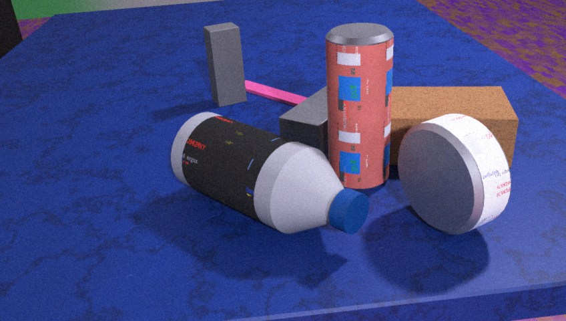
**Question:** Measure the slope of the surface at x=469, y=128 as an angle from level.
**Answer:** ~16 degrees

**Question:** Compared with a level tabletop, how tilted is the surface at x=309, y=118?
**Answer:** ~0 degrees

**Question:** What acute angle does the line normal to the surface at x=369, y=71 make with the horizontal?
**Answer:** ~0 degrees

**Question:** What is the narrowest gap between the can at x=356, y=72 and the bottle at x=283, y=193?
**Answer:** ~2.8cm

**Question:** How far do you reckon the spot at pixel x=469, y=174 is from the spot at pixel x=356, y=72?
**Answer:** ~11.5cm

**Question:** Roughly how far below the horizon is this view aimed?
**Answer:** ~28 degrees

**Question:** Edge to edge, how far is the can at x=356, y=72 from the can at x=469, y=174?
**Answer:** ~2.4cm

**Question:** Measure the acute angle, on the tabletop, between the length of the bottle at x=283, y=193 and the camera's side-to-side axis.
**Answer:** ~43 degrees

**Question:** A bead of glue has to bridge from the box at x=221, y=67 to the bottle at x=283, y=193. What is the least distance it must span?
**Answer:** ~15.7cm

